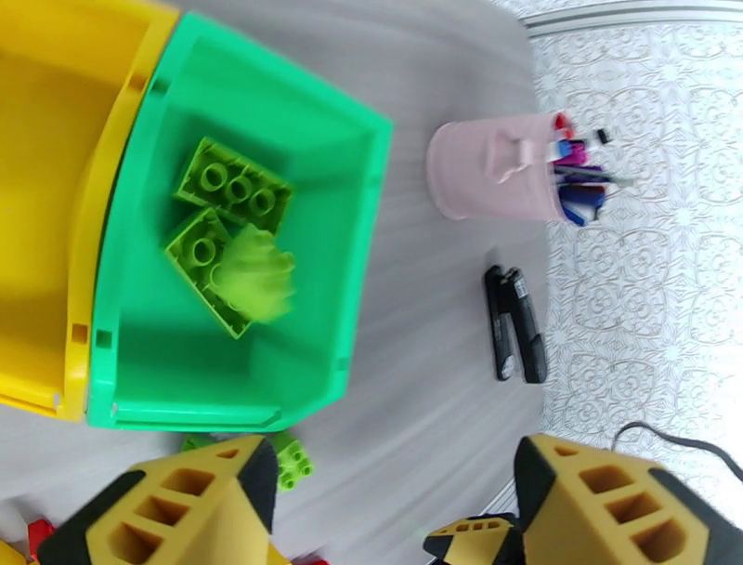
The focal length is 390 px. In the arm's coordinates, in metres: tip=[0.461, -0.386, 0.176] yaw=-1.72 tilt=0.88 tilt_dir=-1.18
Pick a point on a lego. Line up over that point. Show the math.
Lego: pixel (255, 276)
Spot straight below the gripper: (188, 347)
Offset right in the image ≈ 0.022 m
Offset up in the image ≈ 0.042 m
Image right, in the arm's axes = (cos(yaw), sin(yaw)) = (cos(-1.72), sin(-1.72)) = (-0.149, -0.989)
Image up, in the arm's axes = (-sin(yaw), cos(yaw)) = (0.989, -0.149)
Move = offset right · image right + offset up · image up = 0.022 · (-0.149, -0.989) + 0.042 · (0.989, -0.149) = (0.038, -0.028) m
Goal = tip + move = (0.461, -0.386) + (0.038, -0.028) = (0.499, -0.414) m
Length of the move = √(0.038² + (-0.028)²) = 0.047 m
Lined up before moving (within 0.02 m)? 0.047 ≥ 0.02, so no
